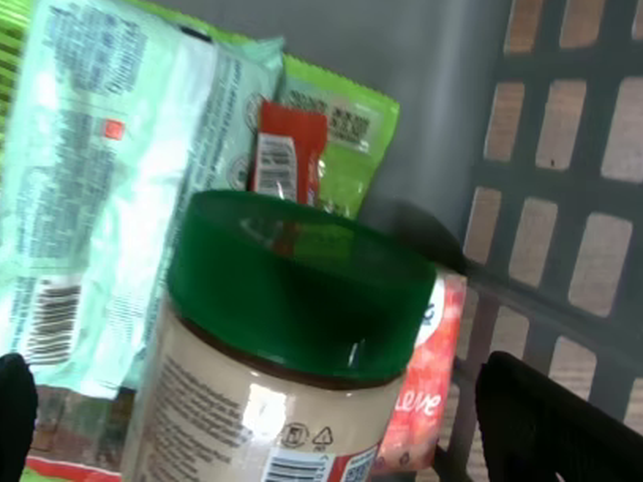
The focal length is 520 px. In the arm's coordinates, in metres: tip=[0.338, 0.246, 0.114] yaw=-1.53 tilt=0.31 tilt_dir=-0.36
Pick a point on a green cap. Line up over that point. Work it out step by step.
Green cap: pixel (294, 283)
Spot straight below the gripper: (246, 349)
Gap right in the picture ≈ 0.011 m
Gap up in the picture ≈ 0.014 m
Picture right, in the arm's axes = (cos(yaw), sin(yaw)) = (cos(-1.53), sin(-1.53)) = (0.041, -0.999)
Picture up, in the arm's axes = (-sin(yaw), cos(yaw)) = (0.999, 0.041)
Move = gap right * picture right + gap up * picture up = 0.011 * (0.041, -0.999) + 0.014 * (0.999, 0.041) = (0.014, -0.010) m
New position = tip + move = (0.338, 0.246) + (0.014, -0.010) = (0.352, 0.236) m
Length of the move = sqrt(0.014^2 + (-0.010)^2) = 0.017 m
Lined up to begin with (within 0.02 m)? 0.017 < 0.02, so yes
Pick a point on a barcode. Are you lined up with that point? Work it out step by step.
Barcode: pixel (277, 150)
Spot straight below the gripper: (246, 349)
Gap right in the picture ≈ 0.016 m
Gap up in the picture ≈ 0.036 m
Picture right, in the arm's axes = (cos(yaw), sin(yaw)) = (cos(-1.53), sin(-1.53)) = (0.041, -0.999)
Picture up, in the arm's axes = (-sin(yaw), cos(yaw)) = (0.999, 0.041)
Move = gap right * picture right + gap up * picture up = 0.016 * (0.041, -0.999) + 0.036 * (0.999, 0.041) = (0.037, -0.015) m
New position = tip + move = (0.338, 0.246) + (0.037, -0.015) = (0.375, 0.231) m
Length of the move = sqrt(0.037^2 + (-0.015)^2) = 0.040 m
Lined up (within 0.02 m)? 0.040 >= 0.02, so no
